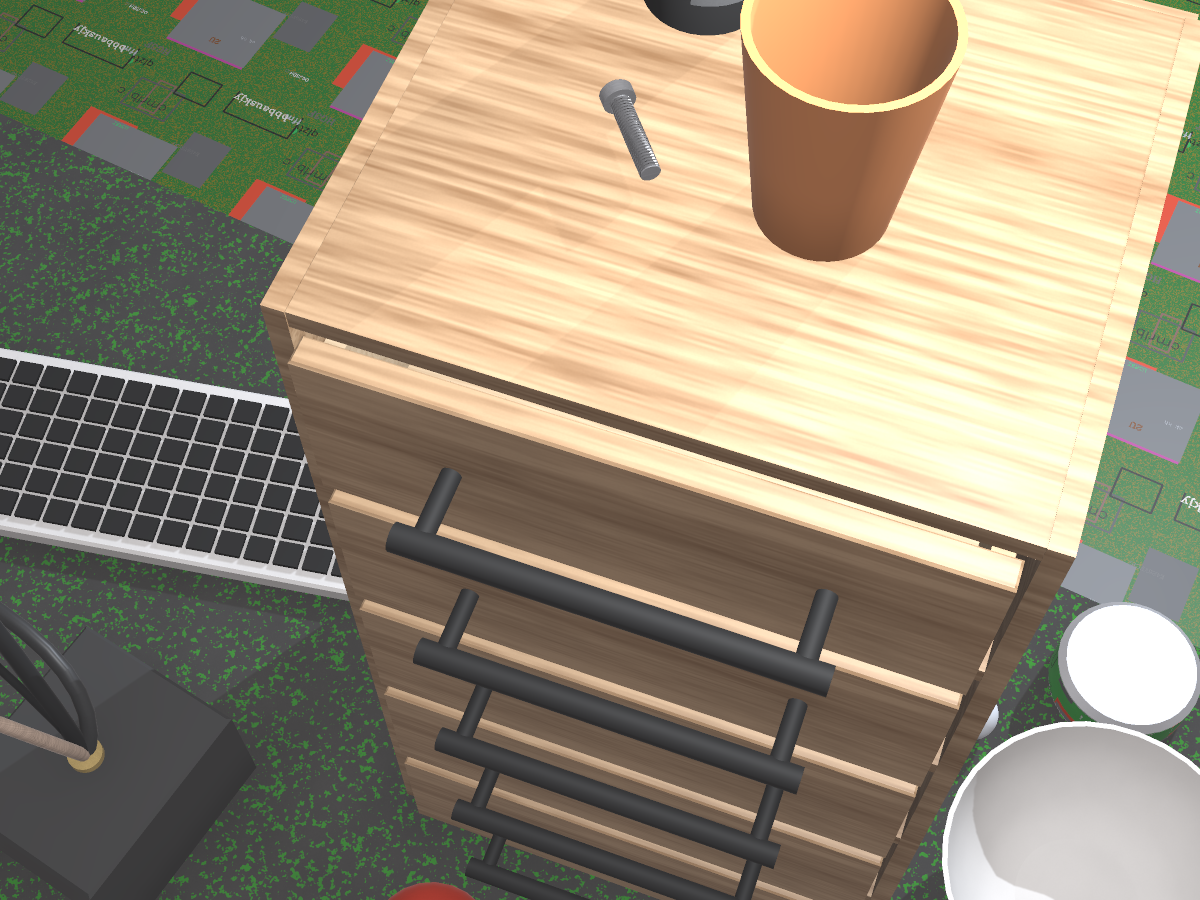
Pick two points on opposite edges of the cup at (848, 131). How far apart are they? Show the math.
Real size ≈ 5.7 cm
Edges: (747, 131), (930, 131)
Size in the image = 930 − 747 = 183 px
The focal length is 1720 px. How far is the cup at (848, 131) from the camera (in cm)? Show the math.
Depth = focal length × real size ÷ size in the image = 1720 × 5.7 ÷ 183 = 53.6 cm
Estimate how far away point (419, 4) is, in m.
2.348
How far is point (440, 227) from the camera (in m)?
0.597
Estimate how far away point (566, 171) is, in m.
0.609
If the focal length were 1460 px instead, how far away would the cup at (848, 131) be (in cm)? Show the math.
Depth = focal length × real size ÷ size in the image = 1460 × 5.7 ÷ 183 = 45.5 cm
